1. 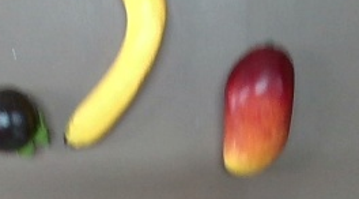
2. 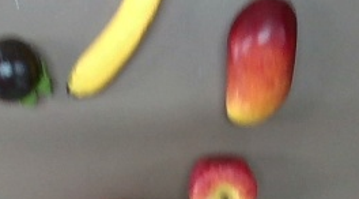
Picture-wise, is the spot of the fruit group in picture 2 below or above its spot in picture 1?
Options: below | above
above

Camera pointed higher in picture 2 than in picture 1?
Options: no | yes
no

